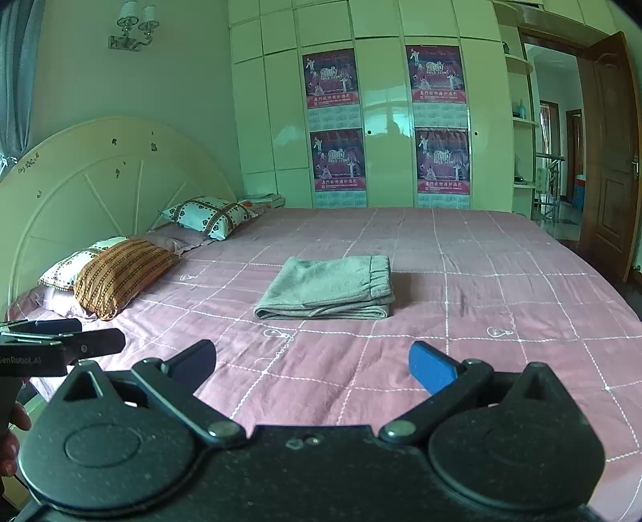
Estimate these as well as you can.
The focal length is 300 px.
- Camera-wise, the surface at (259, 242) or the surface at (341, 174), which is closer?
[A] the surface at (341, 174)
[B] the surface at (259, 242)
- B
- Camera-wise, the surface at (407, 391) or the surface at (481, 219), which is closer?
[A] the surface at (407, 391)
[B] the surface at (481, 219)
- A
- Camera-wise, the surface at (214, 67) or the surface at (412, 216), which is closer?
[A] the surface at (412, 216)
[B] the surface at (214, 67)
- A
